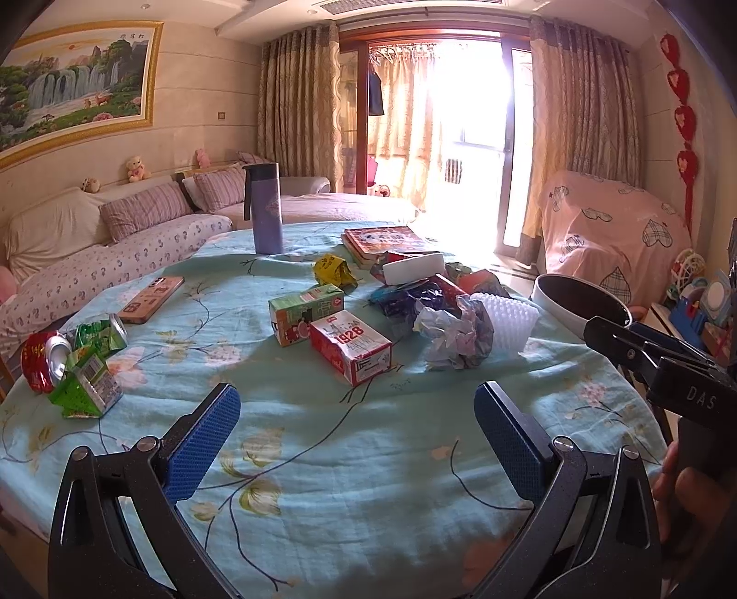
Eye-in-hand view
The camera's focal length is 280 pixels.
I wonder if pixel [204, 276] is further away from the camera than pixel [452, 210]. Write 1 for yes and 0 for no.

0

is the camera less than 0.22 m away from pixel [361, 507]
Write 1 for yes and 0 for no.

1

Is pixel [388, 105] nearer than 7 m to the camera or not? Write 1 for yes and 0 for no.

1

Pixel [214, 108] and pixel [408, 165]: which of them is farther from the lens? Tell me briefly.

For pixel [214, 108] versus pixel [408, 165], the deeper object is pixel [408, 165].

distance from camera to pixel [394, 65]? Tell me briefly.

In camera coordinates, pixel [394, 65] has a depth of 2.80 m.

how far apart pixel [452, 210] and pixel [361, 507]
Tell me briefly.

Measured point to point, pixel [452, 210] and pixel [361, 507] are 3.70 m apart.

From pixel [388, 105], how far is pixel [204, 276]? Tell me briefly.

The Euclidean distance from pixel [388, 105] to pixel [204, 276] measures 3.86 m.

